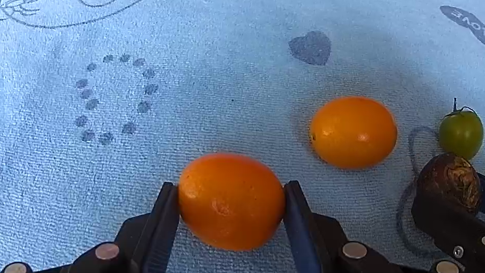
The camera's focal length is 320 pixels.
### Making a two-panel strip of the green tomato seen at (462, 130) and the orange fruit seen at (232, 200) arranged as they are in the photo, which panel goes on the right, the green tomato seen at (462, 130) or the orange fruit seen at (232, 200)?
the green tomato

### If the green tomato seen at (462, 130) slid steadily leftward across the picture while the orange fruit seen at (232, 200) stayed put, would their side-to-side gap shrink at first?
yes

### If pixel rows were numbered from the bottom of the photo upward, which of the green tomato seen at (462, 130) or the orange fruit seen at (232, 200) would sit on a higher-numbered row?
the green tomato

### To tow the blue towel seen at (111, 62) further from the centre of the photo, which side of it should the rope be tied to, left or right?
left

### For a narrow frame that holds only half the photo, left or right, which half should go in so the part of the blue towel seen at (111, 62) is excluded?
right

